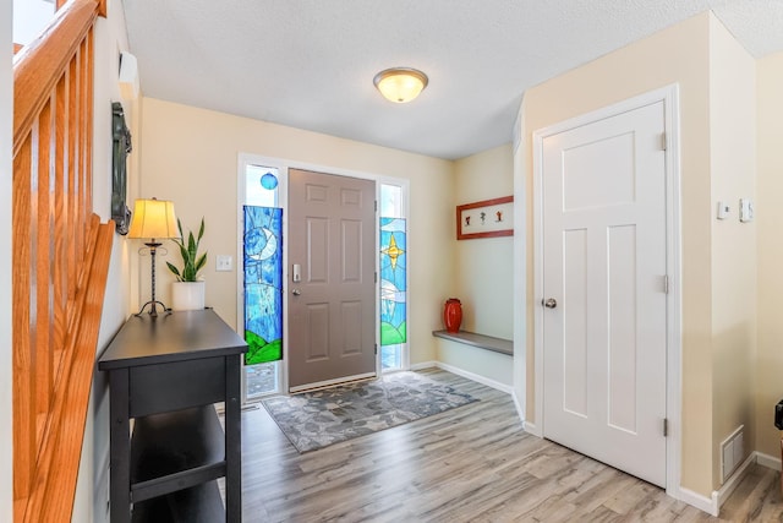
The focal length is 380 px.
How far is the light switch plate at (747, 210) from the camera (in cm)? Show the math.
Endpoints: (745, 198), (745, 223)
Real size ~ 13.2 cm
Apparent size = 223 - 198 = 25 px
Distance from the camera = focal length * real size / apparent size = 380 * 13.2 / 25 = 200.6 cm
